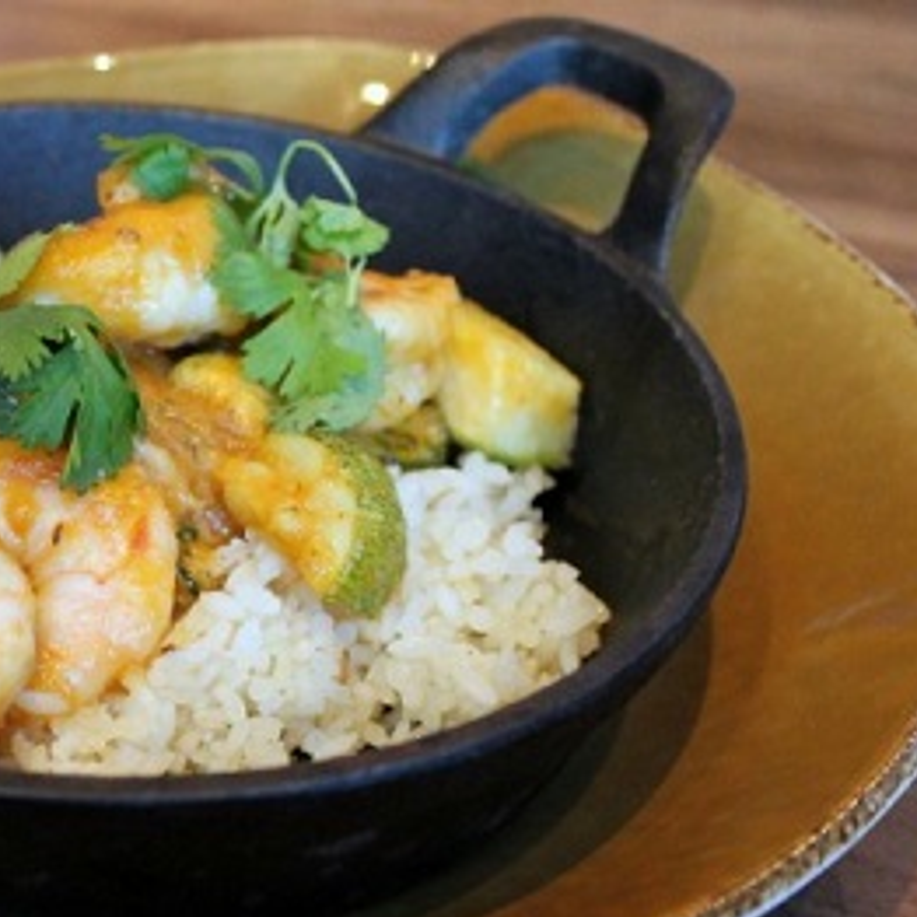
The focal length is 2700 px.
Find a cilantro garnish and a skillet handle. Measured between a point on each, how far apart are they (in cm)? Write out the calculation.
Cilantro garnish: pixel (306, 299), depth: about 43.1 cm
Skillet handle: pixel (586, 68), depth: about 50.1 cm
Gap in the image plane: about 7.6 cm
Depth gap = 50.1 - 43.1 = 7.0 cm
Total distance = sqrt(gap in the image plane^2 + depth gap^2) = sqrt(7.6^2 + 7.0^2) = 10.3 cm
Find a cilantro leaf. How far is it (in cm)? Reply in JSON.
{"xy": [36, 383], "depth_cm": 40.3}
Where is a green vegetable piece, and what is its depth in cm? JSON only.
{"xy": [323, 516], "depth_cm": 40.8}
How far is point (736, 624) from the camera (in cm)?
43.3
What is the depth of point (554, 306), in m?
0.466
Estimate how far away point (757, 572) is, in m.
0.441
